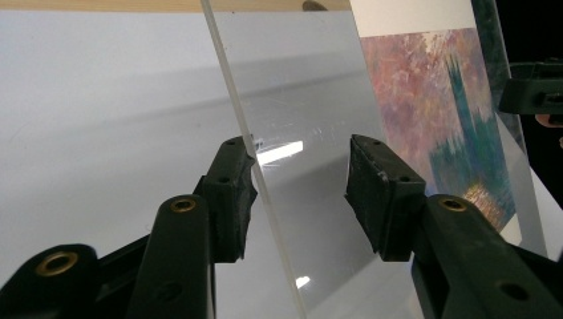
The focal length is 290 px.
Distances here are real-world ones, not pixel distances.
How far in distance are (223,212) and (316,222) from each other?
0.536 feet

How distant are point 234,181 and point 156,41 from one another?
19.9 cm

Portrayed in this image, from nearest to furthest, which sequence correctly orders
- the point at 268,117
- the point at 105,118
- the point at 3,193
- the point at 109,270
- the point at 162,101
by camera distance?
the point at 109,270 → the point at 3,193 → the point at 105,118 → the point at 162,101 → the point at 268,117

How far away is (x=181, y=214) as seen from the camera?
0.070m

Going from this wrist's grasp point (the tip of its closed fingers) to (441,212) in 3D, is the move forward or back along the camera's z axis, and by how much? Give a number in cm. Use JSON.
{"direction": "back", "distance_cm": 3.7}

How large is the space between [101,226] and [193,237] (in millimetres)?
134

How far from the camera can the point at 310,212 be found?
0.233 metres

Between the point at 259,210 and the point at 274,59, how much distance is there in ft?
0.498

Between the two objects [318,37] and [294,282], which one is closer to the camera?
[294,282]

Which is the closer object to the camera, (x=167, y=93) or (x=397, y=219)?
(x=397, y=219)

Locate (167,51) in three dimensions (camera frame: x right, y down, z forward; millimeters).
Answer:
(-91, -87, 230)

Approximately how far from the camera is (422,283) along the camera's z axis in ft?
0.231

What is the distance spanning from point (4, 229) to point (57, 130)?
0.059 metres

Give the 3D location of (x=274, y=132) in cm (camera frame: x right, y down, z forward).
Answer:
(-0.6, -2.4, 24.7)

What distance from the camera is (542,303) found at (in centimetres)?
4.7

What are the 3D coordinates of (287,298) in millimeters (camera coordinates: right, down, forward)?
(4, 95, 198)

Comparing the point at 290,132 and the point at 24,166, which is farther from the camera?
the point at 290,132

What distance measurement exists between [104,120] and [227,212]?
15.4 cm

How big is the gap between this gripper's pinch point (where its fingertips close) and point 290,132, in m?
0.148

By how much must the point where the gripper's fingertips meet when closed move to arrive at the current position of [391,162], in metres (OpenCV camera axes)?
(0.028, 0.006, -0.021)

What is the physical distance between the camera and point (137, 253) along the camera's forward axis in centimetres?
6.9

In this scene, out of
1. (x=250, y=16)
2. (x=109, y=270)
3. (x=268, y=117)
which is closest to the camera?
(x=109, y=270)

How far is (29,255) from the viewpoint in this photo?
146 millimetres

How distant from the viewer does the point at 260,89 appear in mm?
259

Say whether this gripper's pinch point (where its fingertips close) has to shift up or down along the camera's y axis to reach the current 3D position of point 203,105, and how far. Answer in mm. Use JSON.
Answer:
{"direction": "up", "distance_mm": 38}

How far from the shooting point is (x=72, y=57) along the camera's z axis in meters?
0.193

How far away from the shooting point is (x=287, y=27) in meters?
0.309
